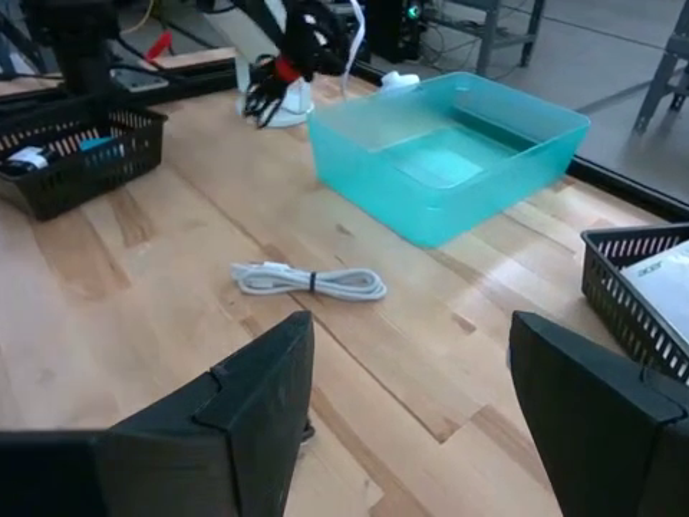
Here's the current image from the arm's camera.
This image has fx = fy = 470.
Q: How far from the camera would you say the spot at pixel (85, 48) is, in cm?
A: around 55.0 cm
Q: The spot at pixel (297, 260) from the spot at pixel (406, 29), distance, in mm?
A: around 3471 mm
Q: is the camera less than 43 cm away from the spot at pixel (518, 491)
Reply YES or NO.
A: YES
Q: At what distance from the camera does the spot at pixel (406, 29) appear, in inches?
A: around 133.5 in
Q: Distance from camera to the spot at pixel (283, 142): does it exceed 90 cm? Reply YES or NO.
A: NO
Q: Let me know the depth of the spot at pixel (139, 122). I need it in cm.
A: around 50.0 cm
